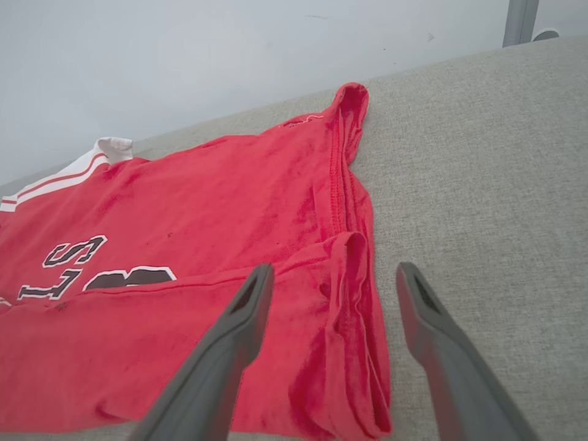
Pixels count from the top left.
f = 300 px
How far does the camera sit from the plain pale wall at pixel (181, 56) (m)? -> 0.474
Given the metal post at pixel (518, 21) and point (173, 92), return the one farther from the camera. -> point (173, 92)
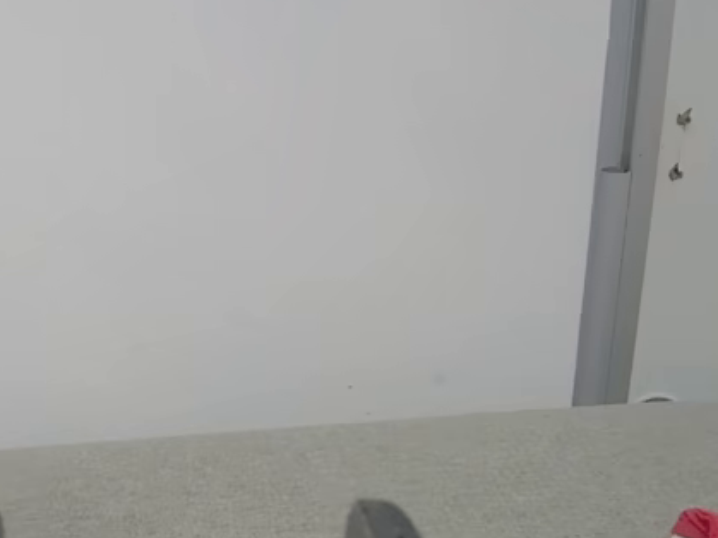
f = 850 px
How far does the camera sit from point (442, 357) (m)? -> 0.685
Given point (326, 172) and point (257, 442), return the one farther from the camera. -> point (326, 172)
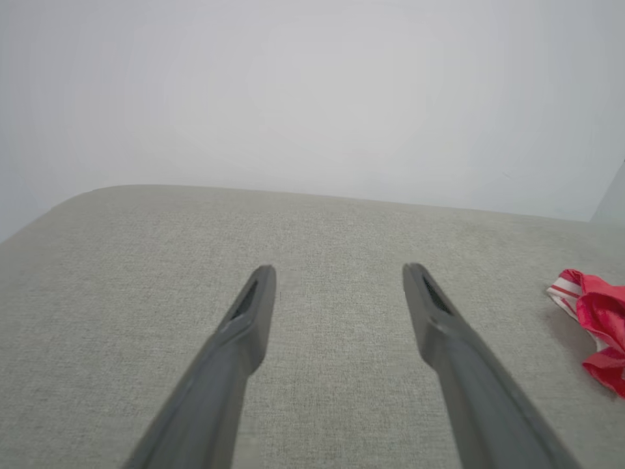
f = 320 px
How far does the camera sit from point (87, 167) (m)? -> 0.666
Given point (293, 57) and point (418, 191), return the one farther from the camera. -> point (418, 191)
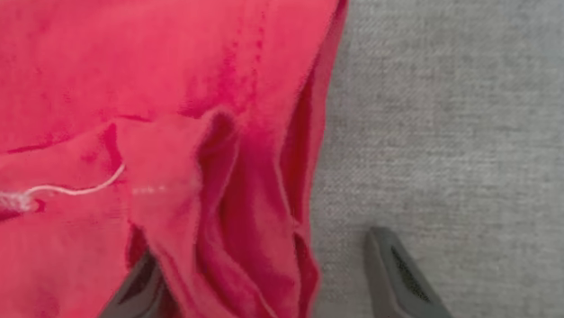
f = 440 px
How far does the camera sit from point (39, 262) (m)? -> 0.096
